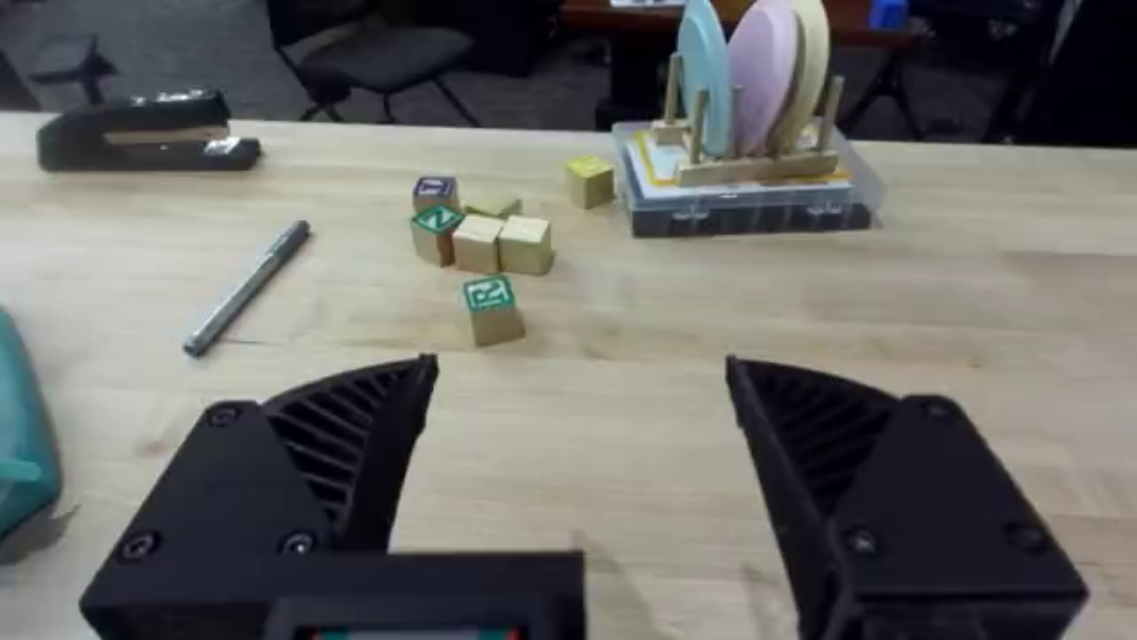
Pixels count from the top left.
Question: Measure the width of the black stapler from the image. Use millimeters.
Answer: The black stapler: about 64 millimeters.

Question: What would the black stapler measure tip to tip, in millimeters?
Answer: I make the black stapler about 162 millimeters.

